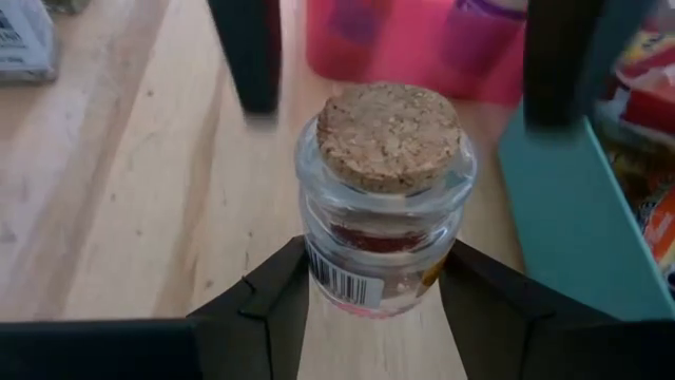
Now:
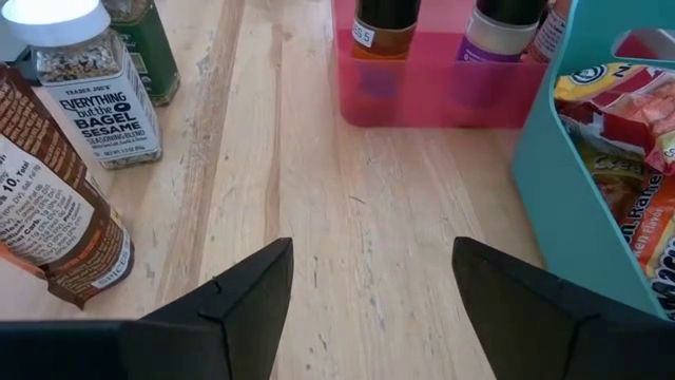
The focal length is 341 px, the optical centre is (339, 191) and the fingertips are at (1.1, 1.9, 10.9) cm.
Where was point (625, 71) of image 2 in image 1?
[656, 43]
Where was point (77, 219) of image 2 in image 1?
out of view
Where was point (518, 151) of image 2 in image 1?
[508, 131]
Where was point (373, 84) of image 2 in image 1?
[349, 22]
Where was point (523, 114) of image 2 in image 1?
[518, 89]
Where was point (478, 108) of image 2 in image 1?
[469, 73]
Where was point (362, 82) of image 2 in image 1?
[334, 17]
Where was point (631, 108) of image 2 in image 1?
[663, 86]
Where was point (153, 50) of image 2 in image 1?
out of view
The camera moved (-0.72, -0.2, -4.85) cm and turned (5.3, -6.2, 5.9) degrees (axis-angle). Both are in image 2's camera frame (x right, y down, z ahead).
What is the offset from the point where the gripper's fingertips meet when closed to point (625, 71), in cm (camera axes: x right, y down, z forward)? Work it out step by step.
Same point in image 1: (656, 43)
Lens distortion: small
Without the rotation = (656, 43) rotated by (-5.3, 6.2, -5.9) degrees = (699, 30)
Disparity in x = 699 - 625 = 74 px
Pixels from centre = 699 - 339 = 360 px
Depth = (focal length * move right - pixels from centre * move ahead) / disparity = (341 * (-0.72) - 360 * (-4.85)) / 74 = (-245.52 - (-1746)) / 74 = 1500.48 / 74 = 20.3 cm
Right of the camera ≈ 17.3 cm
Down from the camera ≈ -7.3 cm
Offset = (right, down, depth) - fingertips = (17.3, -7.3, 20.3) - (1.1, 1.9, 10.9) = (16.2, -9.2, 9.4) cm
Is that point where the fingertips would close? no
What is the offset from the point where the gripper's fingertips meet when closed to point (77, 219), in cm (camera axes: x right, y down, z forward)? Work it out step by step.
Same point in image 1: out of view, so can't triangulate
Depth ≈ 16.2 cm
Right of the camera ≈ -12.6 cm
Down from the camera ≈ 1.3 cm
Offset = (right, down, depth) - fingertips = (-12.6, 1.3, 16.2) - (1.1, 1.9, 10.9) = (-13.7, -0.6, 5.3) cm
Is that point where the fingertips would close? no
